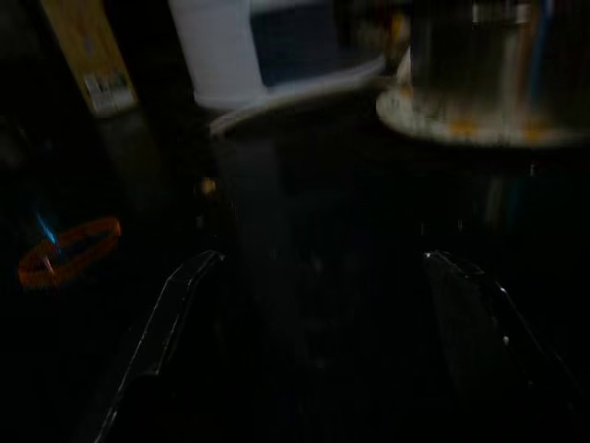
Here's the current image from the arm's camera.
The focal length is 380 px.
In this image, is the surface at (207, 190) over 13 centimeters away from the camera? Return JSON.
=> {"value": true}
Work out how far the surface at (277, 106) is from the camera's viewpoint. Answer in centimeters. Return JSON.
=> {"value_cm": 37.3}
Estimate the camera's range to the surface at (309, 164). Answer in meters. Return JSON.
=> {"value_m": 0.265}
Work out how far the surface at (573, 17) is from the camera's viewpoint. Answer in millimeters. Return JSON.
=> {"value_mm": 205}
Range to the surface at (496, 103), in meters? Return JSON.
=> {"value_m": 0.242}
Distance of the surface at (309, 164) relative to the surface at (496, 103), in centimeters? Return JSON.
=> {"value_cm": 12.8}
